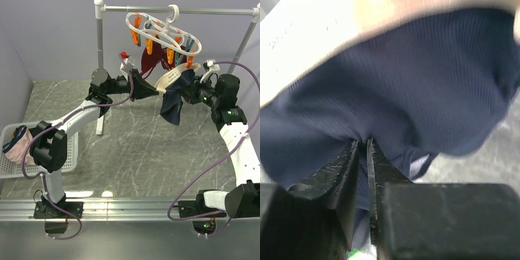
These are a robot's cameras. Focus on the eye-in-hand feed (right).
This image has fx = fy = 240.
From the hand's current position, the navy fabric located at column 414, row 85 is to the right.
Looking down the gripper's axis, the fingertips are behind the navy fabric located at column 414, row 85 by 0.02 m.
